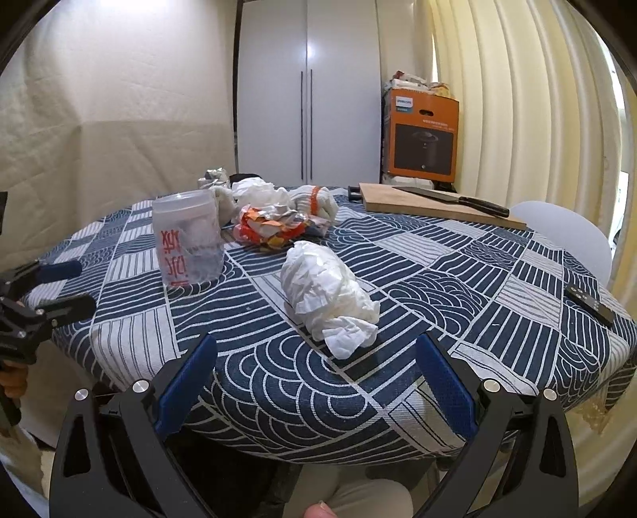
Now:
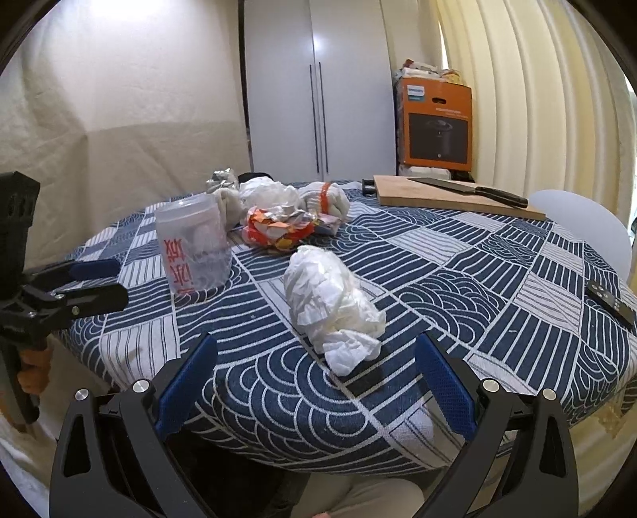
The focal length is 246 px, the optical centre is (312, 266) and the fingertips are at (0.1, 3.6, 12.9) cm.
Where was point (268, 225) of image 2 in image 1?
[262, 223]
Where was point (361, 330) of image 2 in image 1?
[359, 317]
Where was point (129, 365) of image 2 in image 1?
[123, 354]
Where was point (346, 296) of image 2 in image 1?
[345, 285]
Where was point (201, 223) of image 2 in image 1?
[199, 217]
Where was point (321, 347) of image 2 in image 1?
[320, 334]
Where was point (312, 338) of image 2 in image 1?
[310, 326]
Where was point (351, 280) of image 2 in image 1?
[347, 272]
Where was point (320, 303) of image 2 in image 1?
[320, 291]
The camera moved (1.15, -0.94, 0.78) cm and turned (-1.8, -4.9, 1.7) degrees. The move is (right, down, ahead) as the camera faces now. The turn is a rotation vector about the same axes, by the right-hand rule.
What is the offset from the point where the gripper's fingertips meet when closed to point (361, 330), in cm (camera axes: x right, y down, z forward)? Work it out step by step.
Same point in image 1: (359, 317)
Lens distortion: small
Without the rotation = (359, 317) rotated by (1.8, 4.9, -1.7) degrees = (382, 308)
Shift in y = 308 - 330 = -22 px
Pixels from centre = 308 - 266 = 42 px
Depth = (focal length * move down - pixels from centre * move ahead) / shift = (246 * (-0.94) - 42 * 0.78) / (-22) = (-231.24 - 32.76) / (-22) = -264 / (-22) = 12.0 cm
Right of the camera = (x - centre x) * depth / focal length = (361 - 312) * 12.0 / 246 = 2.4 cm
Down from the camera = (y - centre y) * depth / focal length = (330 - 266) * 12.0 / 246 = 3.1 cm
From the fingertips = (right, down, depth) - fingertips = (2.4, 3.1, 12.0) - (0.1, 3.6, 12.9) = (2.3, -0.5, -0.9) cm
Between the fingers? maybe
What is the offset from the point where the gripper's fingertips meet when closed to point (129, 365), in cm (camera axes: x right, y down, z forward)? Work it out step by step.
Same point in image 1: (123, 354)
Lens distortion: too large to triangulate
Estimated depth ≈ 12.3 cm
Right of the camera ≈ -12.5 cm
Down from the camera ≈ 6.7 cm
From the fingertips = (right, down, depth) - fingertips = (-12.5, 6.7, 12.3) - (0.1, 3.6, 12.9) = (-12.6, 3.1, -0.6) cm
Between the fingers? no
